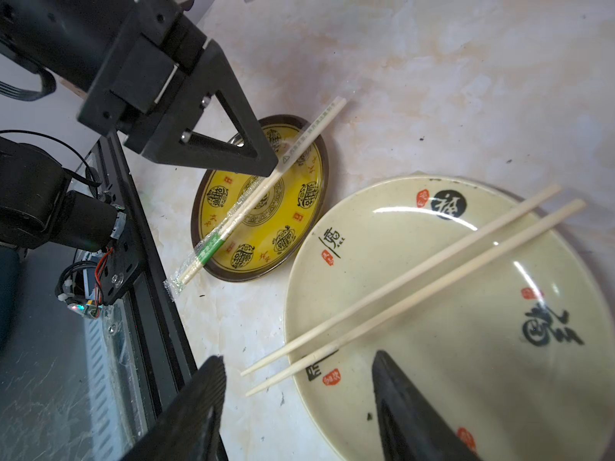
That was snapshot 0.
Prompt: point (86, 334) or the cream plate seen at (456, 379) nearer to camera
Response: It's the cream plate seen at (456, 379).

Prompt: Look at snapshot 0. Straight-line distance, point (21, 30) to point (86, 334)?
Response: Straight line: 32 centimetres.

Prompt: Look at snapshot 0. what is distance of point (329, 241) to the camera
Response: Roughly 18 centimetres from the viewpoint.

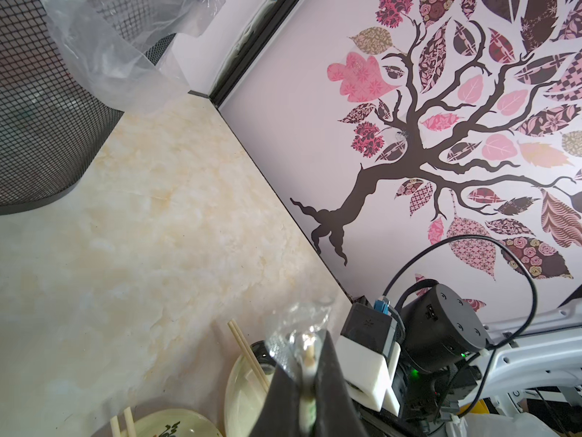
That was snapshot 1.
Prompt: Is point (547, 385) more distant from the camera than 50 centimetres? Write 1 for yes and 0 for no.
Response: 0

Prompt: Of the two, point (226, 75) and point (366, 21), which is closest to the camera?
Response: Point (366, 21) is in front.

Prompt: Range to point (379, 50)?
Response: The camera is 58 centimetres from point (379, 50).

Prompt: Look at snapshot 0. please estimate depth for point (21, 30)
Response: Depth: 10 centimetres.

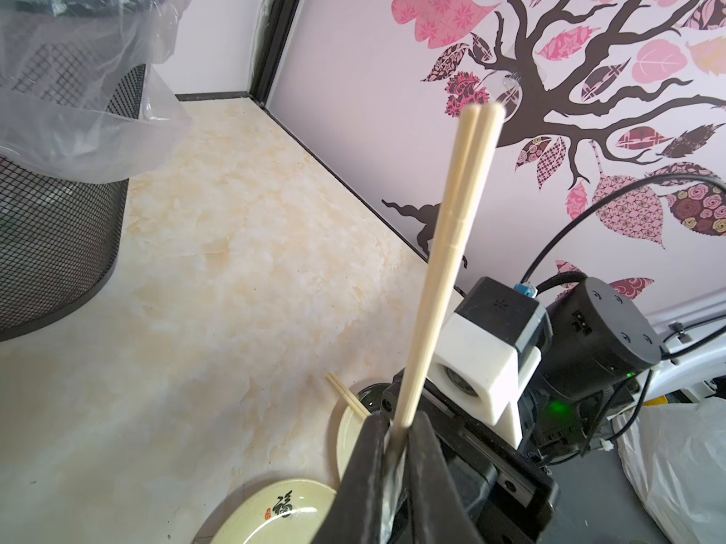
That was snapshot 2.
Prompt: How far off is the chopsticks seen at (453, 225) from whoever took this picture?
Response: It's 6 centimetres away.

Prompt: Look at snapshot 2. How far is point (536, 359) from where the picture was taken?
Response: It's about 13 centimetres away.

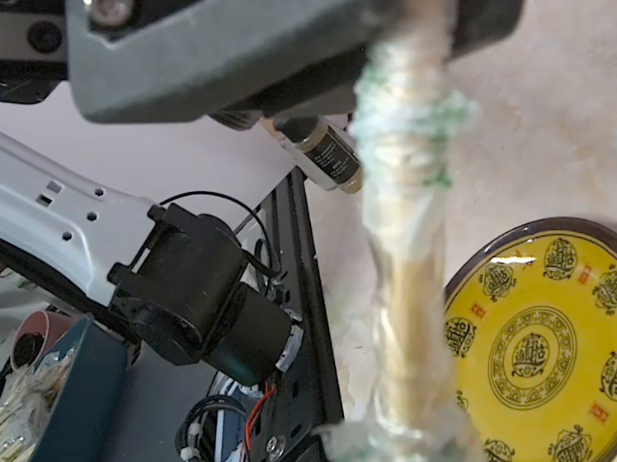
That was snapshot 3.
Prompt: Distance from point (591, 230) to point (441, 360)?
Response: They're about 26 centimetres apart.

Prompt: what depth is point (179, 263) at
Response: I'd say 43 centimetres.

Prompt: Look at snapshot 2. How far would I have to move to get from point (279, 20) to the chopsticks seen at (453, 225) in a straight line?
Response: About 78 centimetres apart.

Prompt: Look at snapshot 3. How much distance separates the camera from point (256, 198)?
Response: Around 79 centimetres.

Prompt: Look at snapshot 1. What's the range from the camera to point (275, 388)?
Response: Point (275, 388) sits about 7 centimetres away.

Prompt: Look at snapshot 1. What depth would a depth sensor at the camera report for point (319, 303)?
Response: Looks like 56 centimetres.

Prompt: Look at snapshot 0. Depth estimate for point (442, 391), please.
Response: The camera is 14 centimetres from point (442, 391).

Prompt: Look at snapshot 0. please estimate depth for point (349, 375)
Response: Roughly 16 centimetres.

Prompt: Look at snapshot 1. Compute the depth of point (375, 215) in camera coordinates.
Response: Maybe 67 centimetres.

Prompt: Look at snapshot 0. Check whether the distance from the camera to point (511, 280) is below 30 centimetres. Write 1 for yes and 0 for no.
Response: 1

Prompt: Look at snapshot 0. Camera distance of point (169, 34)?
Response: Somewhere near 12 centimetres.

